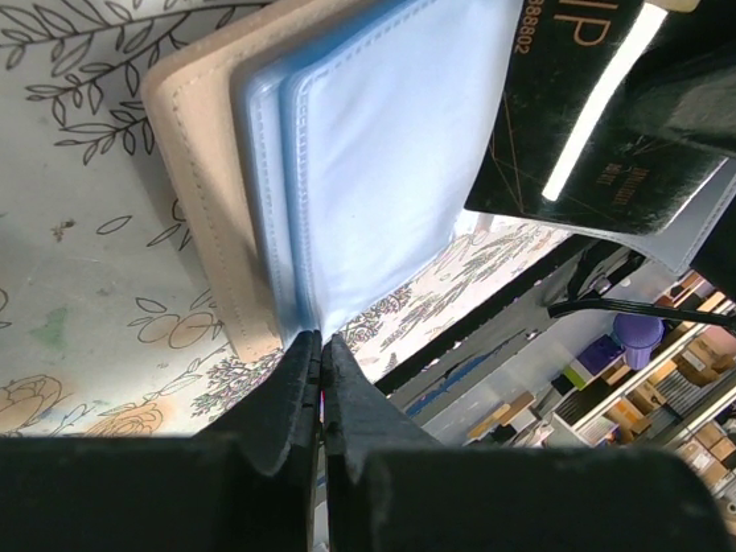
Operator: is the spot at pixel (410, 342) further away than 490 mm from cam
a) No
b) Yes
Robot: a
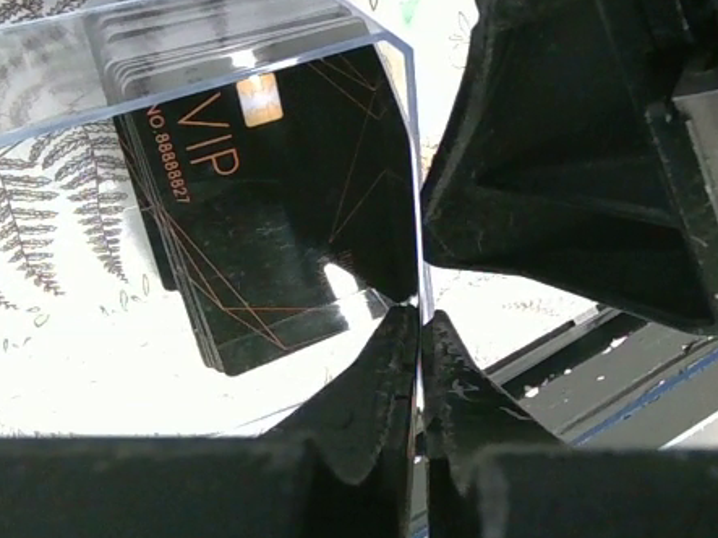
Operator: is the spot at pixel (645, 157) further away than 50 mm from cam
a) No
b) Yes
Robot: b
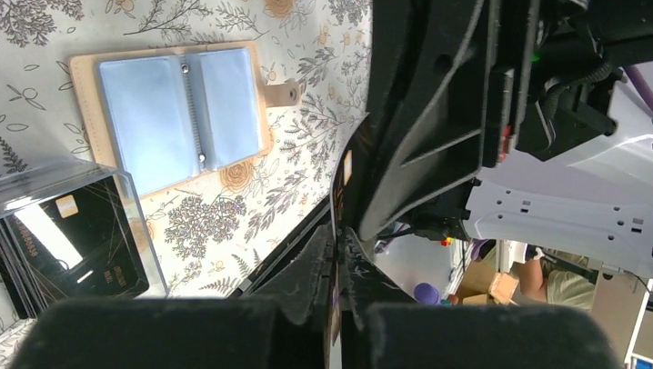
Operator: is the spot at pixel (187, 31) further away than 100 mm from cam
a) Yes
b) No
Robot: a
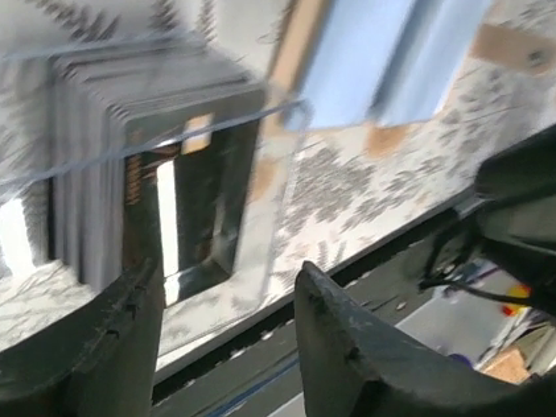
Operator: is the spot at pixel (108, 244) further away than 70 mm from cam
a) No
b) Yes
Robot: b
